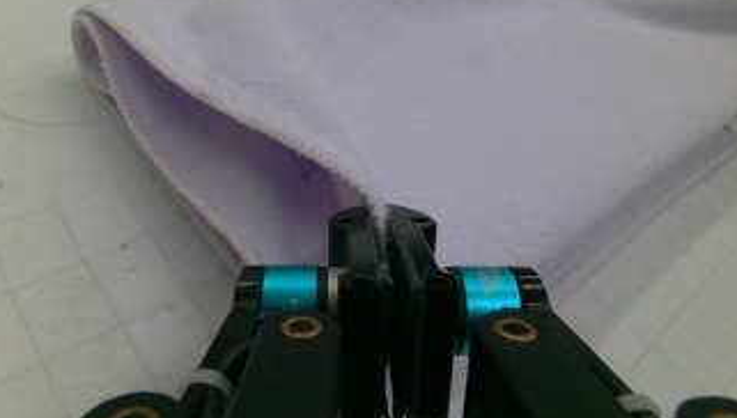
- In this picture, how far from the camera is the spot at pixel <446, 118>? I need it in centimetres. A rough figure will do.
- Depth: 21 cm.
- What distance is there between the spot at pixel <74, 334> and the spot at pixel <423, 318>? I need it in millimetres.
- Somewhere around 96 mm.
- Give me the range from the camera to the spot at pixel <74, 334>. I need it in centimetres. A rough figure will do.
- Depth: 12 cm.
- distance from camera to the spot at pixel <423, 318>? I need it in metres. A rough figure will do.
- The depth is 0.08 m.
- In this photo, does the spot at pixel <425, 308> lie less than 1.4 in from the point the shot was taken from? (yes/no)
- no
